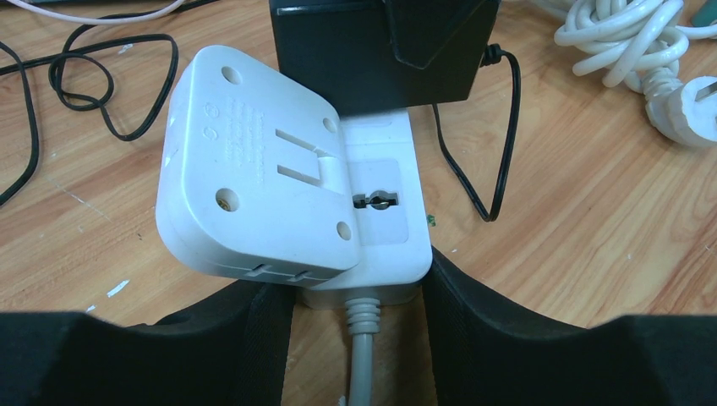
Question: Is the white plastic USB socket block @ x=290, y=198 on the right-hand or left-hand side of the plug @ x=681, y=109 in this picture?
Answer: left

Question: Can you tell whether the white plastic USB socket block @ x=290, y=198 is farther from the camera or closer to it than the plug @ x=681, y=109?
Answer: closer

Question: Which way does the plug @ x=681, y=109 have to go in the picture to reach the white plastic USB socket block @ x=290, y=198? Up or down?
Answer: down

